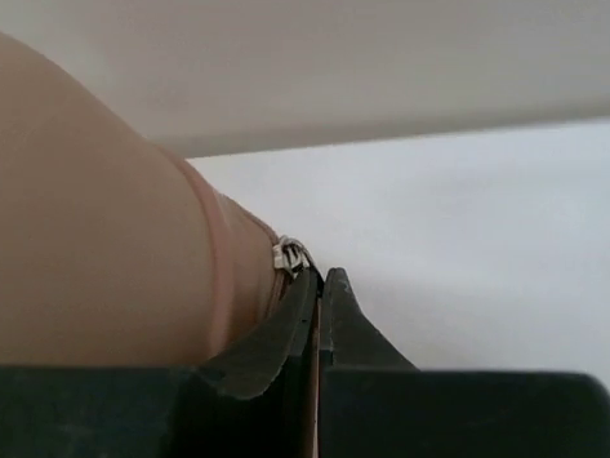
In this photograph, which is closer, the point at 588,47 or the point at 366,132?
the point at 588,47

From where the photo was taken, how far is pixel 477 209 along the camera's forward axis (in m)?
0.281

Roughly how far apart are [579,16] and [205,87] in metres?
0.234

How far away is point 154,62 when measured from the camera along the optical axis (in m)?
0.348

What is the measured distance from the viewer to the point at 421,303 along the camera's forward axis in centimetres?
26.2

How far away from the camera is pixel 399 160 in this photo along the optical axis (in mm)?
324

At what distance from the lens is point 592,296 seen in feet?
0.753

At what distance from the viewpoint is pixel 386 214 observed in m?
0.304

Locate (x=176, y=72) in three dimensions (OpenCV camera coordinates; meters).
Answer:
(-0.088, -0.105, 0.351)

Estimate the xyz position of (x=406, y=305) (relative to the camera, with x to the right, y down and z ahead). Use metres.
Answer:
(0.053, 0.041, 0.265)

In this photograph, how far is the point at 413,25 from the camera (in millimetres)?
264

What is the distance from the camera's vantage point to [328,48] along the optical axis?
29.5 centimetres

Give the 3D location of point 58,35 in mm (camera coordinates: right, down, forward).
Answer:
(-167, -131, 353)

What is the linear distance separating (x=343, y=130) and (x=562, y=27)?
152 millimetres

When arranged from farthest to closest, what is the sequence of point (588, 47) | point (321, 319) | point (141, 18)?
point (141, 18) > point (588, 47) > point (321, 319)

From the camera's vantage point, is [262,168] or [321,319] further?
[262,168]

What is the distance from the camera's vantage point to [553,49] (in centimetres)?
25.1

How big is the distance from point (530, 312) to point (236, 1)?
0.229 meters

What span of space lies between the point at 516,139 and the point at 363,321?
238mm

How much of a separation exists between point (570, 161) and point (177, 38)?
24.9 centimetres

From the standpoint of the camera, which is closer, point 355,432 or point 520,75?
point 355,432

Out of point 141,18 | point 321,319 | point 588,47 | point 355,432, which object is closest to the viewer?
point 355,432
